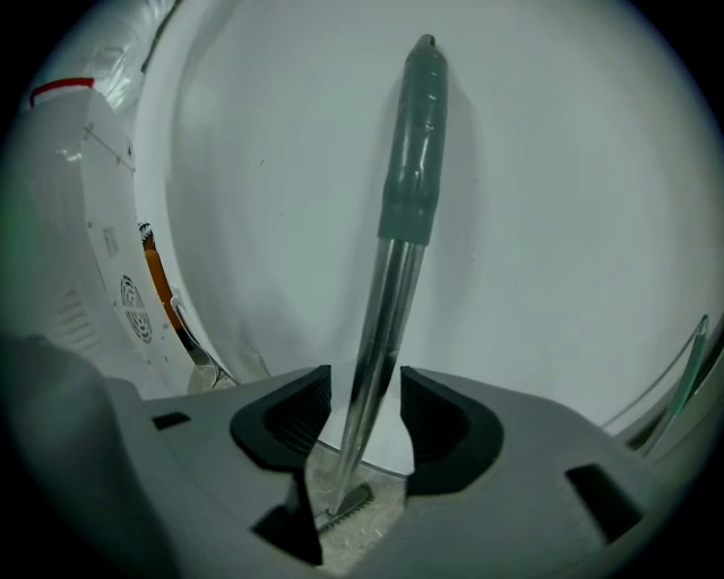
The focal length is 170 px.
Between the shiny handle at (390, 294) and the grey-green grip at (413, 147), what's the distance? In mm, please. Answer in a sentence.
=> In the real scene, the shiny handle at (390, 294) and the grey-green grip at (413, 147) are separated by 72 millimeters, point to point.
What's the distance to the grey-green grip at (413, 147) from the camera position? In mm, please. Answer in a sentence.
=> Seen from the camera, the grey-green grip at (413, 147) lies at a depth of 66 millimeters.
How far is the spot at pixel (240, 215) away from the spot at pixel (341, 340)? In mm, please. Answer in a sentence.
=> The spot at pixel (341, 340) lies at a distance from the spot at pixel (240, 215) of about 151 millimeters.
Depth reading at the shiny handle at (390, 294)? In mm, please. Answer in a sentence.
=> The shiny handle at (390, 294) sits 81 millimeters from the camera.
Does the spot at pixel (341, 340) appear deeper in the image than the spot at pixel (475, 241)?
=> Yes
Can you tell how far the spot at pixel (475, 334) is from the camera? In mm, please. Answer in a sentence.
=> Along the camera's viewing axis, the spot at pixel (475, 334) is 95 millimeters out.
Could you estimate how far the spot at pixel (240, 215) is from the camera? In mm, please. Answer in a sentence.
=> From the lens, the spot at pixel (240, 215) is about 134 millimeters away.
